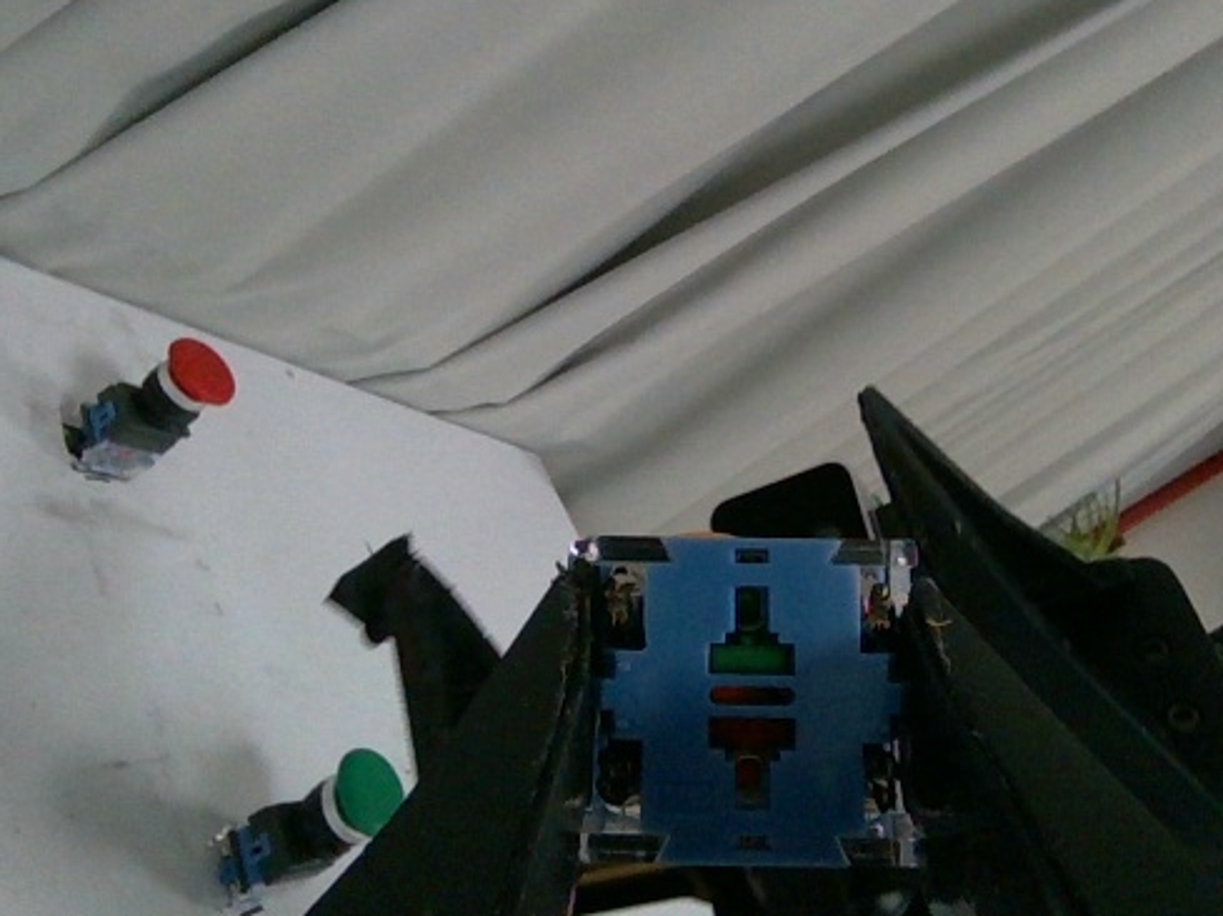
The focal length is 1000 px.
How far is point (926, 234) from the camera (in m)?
0.915
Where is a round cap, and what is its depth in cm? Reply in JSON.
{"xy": [198, 371], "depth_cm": 47.3}
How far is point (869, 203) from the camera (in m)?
0.794
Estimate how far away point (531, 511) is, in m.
0.953
